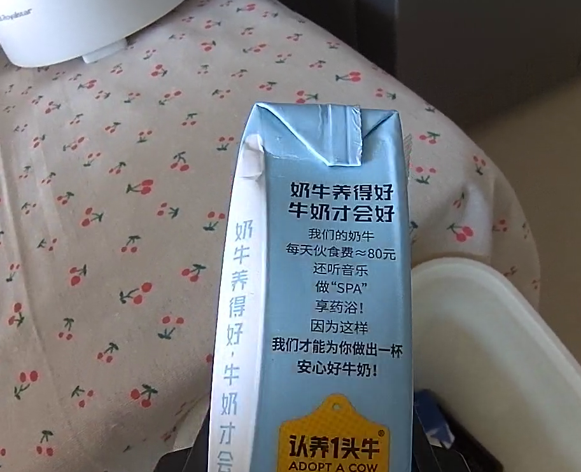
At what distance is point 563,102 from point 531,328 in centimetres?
59.3

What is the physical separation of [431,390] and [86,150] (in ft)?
1.224

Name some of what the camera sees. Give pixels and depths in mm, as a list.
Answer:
- white bin [553,364]: 227 mm
- milk carton [331,352]: 81 mm

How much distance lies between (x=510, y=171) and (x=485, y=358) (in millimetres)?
377

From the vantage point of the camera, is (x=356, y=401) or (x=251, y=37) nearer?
(x=356, y=401)

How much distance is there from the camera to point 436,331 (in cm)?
31.8

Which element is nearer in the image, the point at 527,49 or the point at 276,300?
the point at 276,300

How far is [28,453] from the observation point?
0.176 meters

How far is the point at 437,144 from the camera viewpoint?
0.831 feet

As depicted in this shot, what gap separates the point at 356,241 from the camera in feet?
0.289

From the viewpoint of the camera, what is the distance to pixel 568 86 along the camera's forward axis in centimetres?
67.1

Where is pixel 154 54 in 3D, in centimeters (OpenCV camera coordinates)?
(-11.4, -15.4, 35.1)

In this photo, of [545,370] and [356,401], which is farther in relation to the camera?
[545,370]

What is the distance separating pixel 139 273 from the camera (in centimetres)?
22.8

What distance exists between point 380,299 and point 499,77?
1.902 feet

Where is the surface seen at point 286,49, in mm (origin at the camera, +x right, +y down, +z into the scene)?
(-4, -141, 327)

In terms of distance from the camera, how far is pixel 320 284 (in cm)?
8.5

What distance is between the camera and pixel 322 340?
0.082 meters
